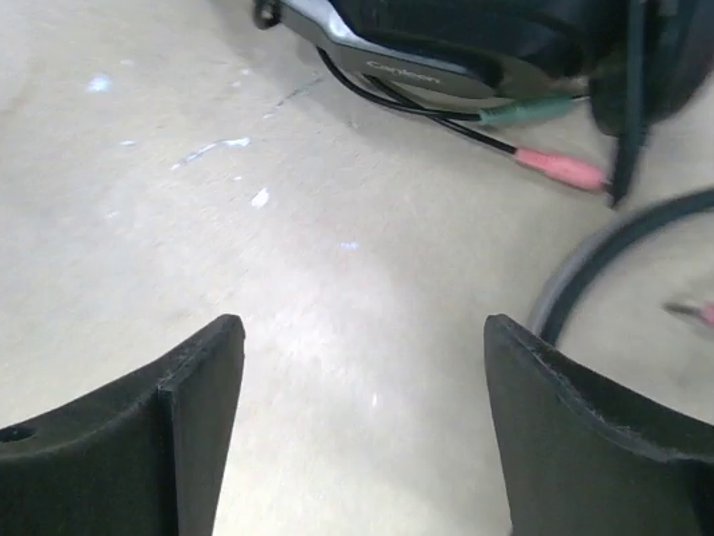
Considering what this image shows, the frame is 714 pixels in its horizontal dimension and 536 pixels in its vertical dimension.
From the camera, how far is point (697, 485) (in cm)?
5.3

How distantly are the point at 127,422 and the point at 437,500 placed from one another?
188mm

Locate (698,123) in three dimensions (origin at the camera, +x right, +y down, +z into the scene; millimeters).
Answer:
(122, -51, 204)

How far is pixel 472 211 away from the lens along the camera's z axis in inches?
8.48

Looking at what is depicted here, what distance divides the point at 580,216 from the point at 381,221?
2.91 inches

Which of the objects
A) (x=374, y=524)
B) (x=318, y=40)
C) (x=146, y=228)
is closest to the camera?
(x=318, y=40)

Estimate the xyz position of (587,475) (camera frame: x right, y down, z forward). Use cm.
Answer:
(3.2, 2.9, 8.0)

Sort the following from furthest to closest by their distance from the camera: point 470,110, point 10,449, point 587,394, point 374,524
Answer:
point 374,524 > point 470,110 > point 587,394 > point 10,449

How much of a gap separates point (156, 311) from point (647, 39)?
19.1 centimetres

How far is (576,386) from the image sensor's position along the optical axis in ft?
0.31

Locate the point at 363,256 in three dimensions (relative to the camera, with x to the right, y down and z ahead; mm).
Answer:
(3, -4, 222)

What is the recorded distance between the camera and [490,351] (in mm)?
144

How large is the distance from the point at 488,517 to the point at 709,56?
7.46 inches

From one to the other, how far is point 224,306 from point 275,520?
0.316 feet

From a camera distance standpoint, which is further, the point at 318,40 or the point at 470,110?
the point at 470,110

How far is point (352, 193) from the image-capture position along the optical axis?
0.712 ft

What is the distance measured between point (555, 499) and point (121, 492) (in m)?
0.07

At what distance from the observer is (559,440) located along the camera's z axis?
3.61 inches

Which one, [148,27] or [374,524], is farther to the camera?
[374,524]

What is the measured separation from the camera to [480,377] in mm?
229

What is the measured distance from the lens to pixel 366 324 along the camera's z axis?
227mm

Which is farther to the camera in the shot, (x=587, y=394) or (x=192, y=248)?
(x=192, y=248)

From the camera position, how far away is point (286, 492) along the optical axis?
245 mm
